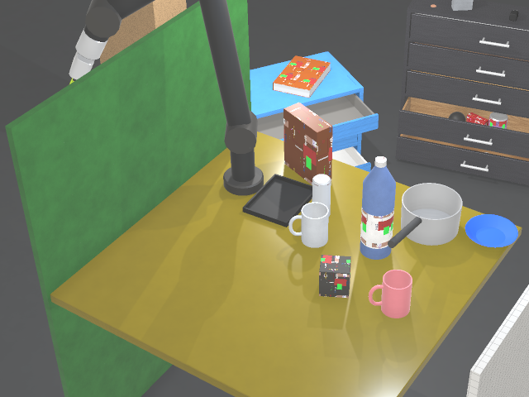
Input: What's the distance from my viewpoint to the mug @ (x=312, y=225)? Report lengths in cm. Round it. Write numbers in words.
Output: Two hundred seventy-six centimetres.
Input: What's the box @ (x=335, y=276)'s width? Report lengths in cm. Round it. Write numbers in words.
Output: Eight centimetres.
Input: For my lab report, what is the width of the plate @ (x=491, y=231)? Report lengths in cm. Round it. Write numbers in words.
Output: Fourteen centimetres.
Input: At what distance from the camera does the pot @ (x=430, y=208) appear? Report lengths in cm. Round it. Write numbers in words.
Output: Two hundred ninety-three centimetres.
Input: Tell me the distance between the pot @ (x=430, y=208) and the plate @ (x=491, y=231). Report lengths in cm. Round it. Write numbers in words.
Output: Nineteen centimetres.
Input: what is distance of the plate @ (x=491, y=231) to the camera
Report lengths in cm. Round it. Write numbers in words.
Output: Two hundred eighty-four centimetres.
